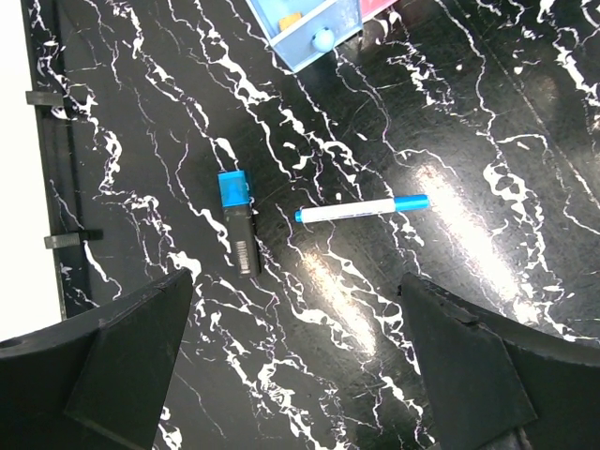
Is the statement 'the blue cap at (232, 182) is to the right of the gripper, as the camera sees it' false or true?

false

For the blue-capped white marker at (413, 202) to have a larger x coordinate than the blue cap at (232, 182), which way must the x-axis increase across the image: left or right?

right

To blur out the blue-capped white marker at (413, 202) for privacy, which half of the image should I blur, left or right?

right

